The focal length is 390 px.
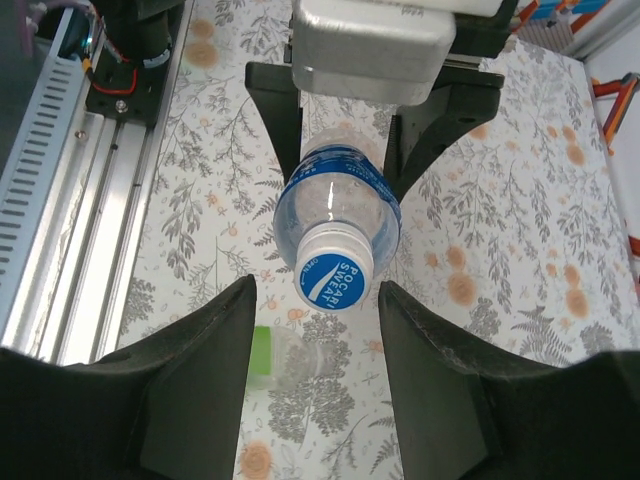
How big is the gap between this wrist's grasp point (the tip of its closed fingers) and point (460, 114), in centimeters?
9.5

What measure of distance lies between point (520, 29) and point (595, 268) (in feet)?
1.616

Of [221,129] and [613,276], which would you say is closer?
[221,129]

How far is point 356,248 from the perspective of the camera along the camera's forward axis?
14.7cm

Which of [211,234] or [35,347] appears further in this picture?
[211,234]

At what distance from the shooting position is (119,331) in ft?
1.181

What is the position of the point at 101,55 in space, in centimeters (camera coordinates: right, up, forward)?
(-24.0, 19.9, 42.3)

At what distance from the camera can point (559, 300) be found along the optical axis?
21.44 inches

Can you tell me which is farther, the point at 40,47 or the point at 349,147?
the point at 40,47

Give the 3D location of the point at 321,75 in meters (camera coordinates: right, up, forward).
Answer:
(0.000, 0.046, 0.110)

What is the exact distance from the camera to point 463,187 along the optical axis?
1.813 feet

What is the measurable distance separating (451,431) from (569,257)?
61.6 cm

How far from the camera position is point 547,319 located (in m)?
0.526

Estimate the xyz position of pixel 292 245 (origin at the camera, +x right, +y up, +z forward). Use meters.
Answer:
(-0.014, -0.003, 0.183)

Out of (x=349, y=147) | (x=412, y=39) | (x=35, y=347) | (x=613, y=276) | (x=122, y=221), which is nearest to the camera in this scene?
(x=412, y=39)

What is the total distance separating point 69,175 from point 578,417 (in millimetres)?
453

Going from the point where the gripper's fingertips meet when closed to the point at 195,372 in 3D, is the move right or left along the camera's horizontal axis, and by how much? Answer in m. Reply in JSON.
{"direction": "left", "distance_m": 0.023}

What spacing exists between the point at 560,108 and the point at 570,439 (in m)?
0.799

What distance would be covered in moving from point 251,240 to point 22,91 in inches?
10.94

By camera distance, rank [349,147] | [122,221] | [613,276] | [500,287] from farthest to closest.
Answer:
[613,276], [500,287], [122,221], [349,147]

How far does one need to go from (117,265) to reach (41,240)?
0.228 ft

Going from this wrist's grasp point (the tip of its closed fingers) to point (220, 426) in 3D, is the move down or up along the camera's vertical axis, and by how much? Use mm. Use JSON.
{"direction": "down", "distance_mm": 28}

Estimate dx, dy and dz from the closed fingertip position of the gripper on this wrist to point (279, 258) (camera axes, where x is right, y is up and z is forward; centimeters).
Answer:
(-4.5, -0.3, 28.2)

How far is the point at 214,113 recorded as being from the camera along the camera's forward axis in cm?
46.3

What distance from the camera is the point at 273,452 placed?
0.369 metres

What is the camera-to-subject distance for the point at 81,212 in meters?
0.382

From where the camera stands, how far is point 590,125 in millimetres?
701
